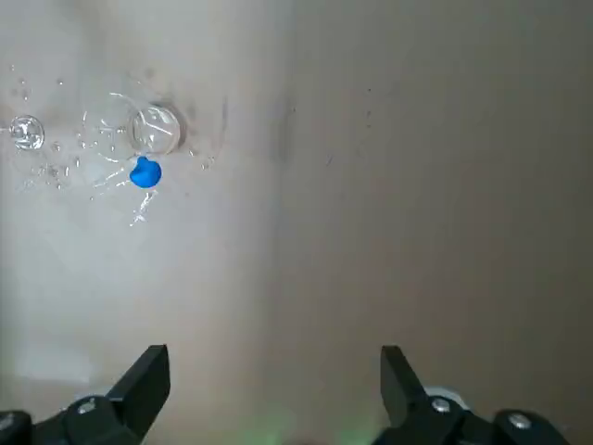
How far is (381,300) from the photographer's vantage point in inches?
24.80

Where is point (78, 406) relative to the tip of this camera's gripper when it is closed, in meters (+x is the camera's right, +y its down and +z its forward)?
(-0.051, -0.005, -0.060)

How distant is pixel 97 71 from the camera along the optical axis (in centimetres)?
59.4

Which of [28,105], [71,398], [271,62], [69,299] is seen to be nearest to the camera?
[271,62]

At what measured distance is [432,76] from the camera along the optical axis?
549 mm

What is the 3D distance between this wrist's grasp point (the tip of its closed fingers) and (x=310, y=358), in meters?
0.546

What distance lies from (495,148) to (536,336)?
0.334 m

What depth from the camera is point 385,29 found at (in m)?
0.542

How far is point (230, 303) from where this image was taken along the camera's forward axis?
65.8 cm

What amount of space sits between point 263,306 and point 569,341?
0.534 metres

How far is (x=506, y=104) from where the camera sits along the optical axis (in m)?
0.547

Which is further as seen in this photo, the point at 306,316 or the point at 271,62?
the point at 306,316

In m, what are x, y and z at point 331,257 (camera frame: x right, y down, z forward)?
(0.058, 0.057, 0.622)

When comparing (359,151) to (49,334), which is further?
(49,334)

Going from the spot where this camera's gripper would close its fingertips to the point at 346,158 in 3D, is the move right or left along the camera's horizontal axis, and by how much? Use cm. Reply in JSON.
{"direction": "right", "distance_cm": 8.7}

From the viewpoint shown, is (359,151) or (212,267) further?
(212,267)

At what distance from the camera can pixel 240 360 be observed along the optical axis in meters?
0.680

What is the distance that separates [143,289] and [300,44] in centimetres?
51.1

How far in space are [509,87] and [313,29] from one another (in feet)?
1.024

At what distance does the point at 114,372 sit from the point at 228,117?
1.801 ft

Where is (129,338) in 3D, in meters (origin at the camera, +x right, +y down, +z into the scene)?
(-0.327, 0.223, 0.693)

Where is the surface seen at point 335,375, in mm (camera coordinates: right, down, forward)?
(71, 282, 667)

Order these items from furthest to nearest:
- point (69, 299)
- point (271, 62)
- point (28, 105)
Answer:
point (69, 299)
point (28, 105)
point (271, 62)

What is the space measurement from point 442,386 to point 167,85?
71.4cm

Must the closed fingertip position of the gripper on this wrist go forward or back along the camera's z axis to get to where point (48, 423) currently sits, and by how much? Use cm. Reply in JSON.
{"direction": "back", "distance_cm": 5.7}

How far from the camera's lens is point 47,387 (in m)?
0.732

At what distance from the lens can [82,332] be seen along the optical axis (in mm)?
700
